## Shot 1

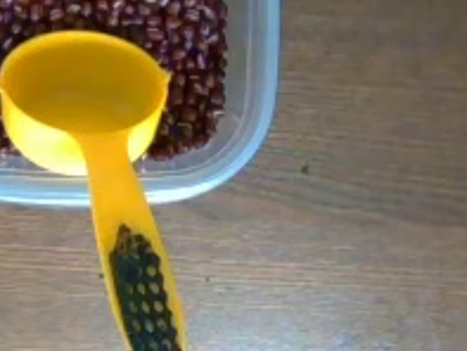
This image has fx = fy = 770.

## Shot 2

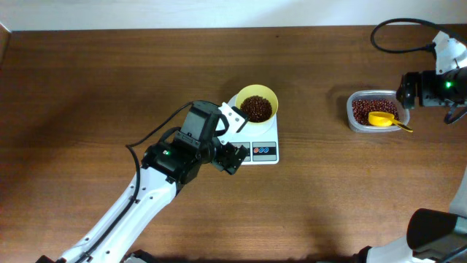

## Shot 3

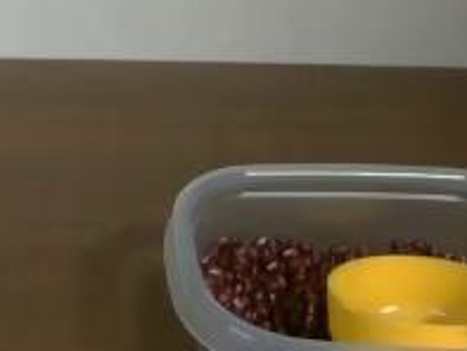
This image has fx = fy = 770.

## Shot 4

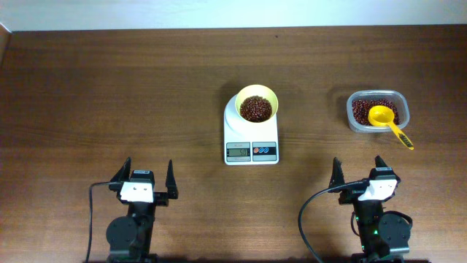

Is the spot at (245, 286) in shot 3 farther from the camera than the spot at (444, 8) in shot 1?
no

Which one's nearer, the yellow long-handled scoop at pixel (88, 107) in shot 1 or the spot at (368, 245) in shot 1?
the yellow long-handled scoop at pixel (88, 107) in shot 1

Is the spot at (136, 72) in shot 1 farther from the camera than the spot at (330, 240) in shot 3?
no

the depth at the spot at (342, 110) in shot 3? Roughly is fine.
approximately 23 inches

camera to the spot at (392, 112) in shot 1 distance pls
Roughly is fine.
approximately 15 inches

